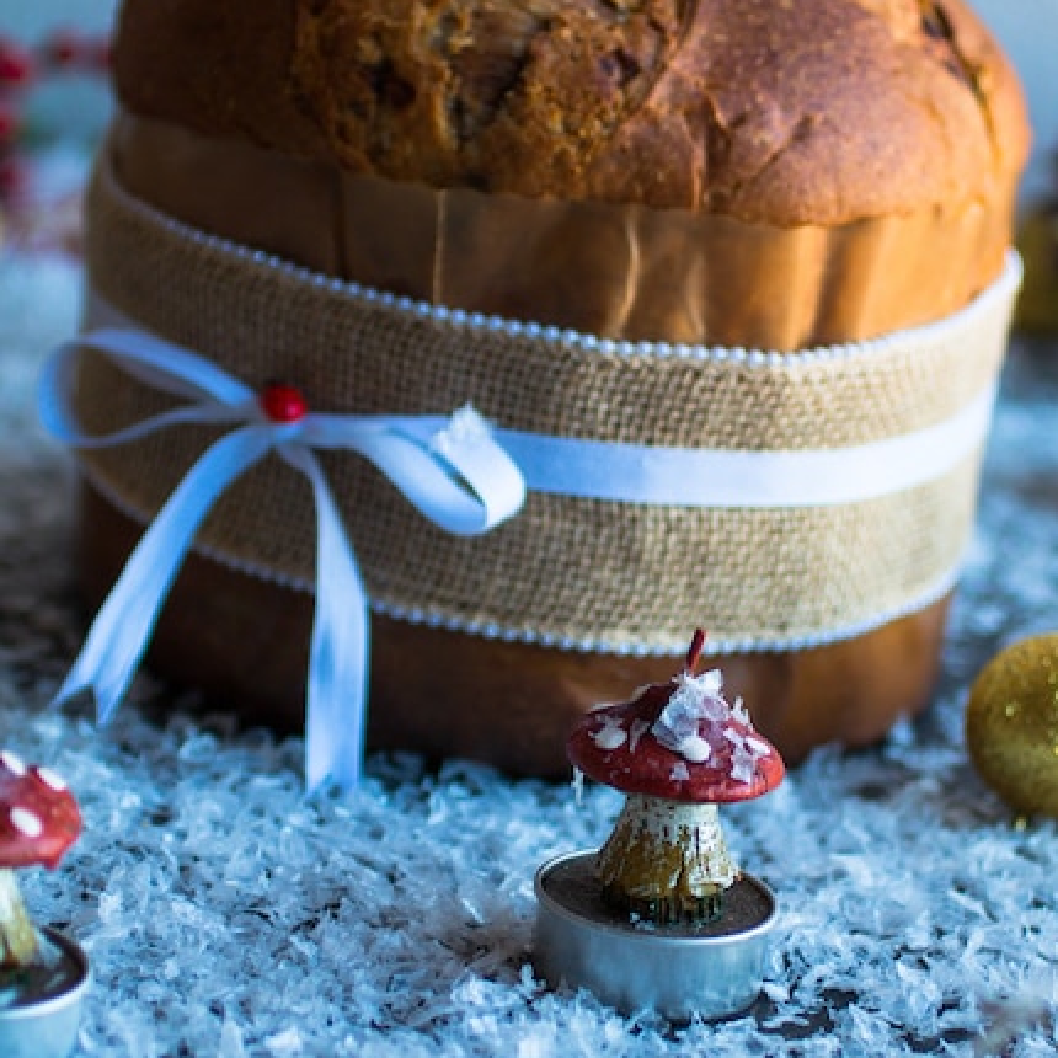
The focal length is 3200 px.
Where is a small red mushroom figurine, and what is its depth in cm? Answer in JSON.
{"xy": [672, 791], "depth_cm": 47.8}
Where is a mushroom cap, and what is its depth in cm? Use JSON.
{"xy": [677, 744], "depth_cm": 48.2}
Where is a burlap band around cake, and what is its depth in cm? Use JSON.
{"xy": [549, 399], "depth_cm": 54.3}
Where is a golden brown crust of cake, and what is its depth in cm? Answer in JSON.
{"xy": [574, 30], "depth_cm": 54.4}
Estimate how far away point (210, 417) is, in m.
0.563
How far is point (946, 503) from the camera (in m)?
0.597
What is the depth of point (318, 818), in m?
0.545
